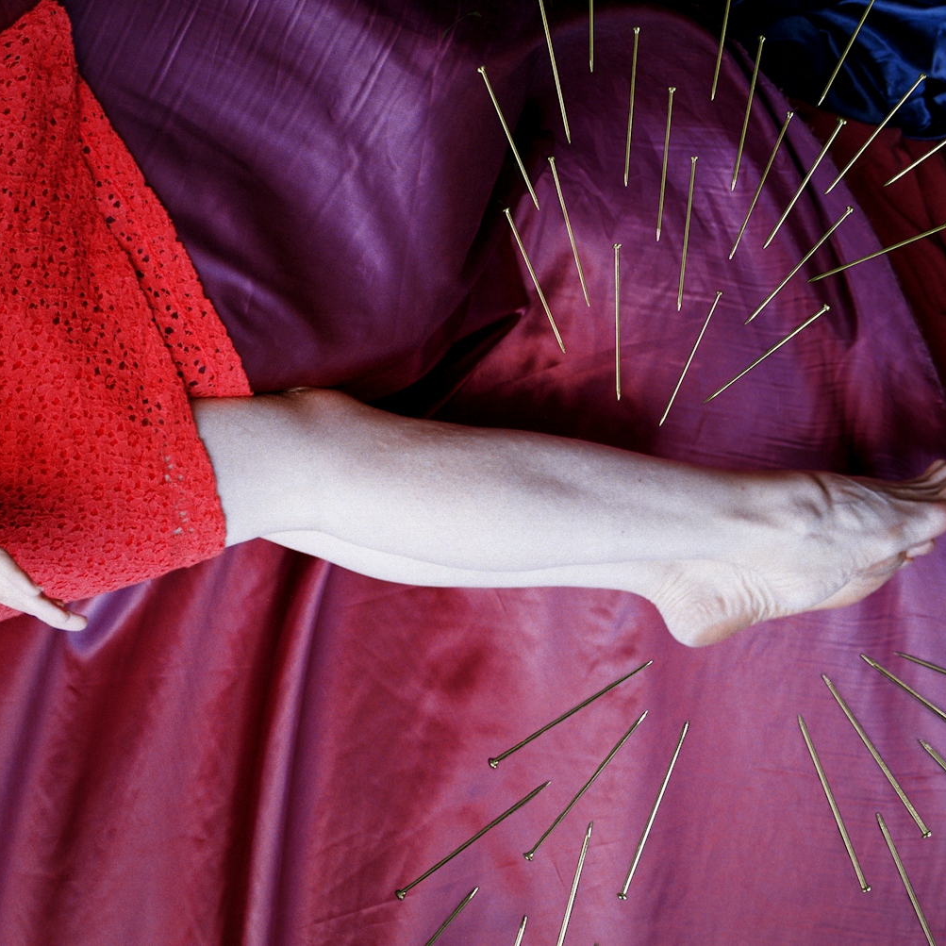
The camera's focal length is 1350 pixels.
What's the overall length of the brass pin at (653, 814), in cm?
Answer: 12.7 cm
